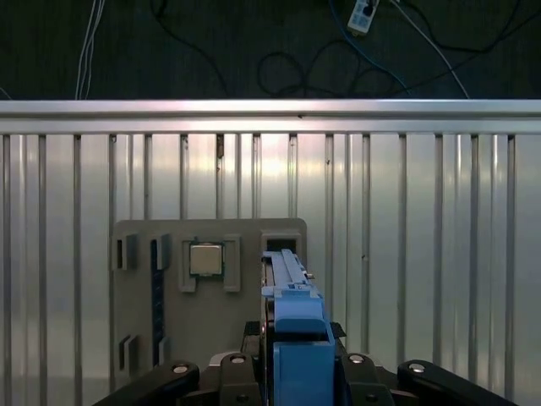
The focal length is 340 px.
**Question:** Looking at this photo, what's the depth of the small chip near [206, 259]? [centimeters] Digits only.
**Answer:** 34.8

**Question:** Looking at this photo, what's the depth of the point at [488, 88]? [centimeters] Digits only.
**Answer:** 120.1

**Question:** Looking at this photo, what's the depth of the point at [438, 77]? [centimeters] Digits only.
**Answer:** 120.1

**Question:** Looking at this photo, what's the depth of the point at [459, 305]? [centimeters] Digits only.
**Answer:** 36.6

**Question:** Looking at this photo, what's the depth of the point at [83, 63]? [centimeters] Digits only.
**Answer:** 121.3

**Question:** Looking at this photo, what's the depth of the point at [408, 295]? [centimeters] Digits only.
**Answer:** 36.6

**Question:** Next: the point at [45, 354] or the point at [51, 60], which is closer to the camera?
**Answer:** point at [45, 354]

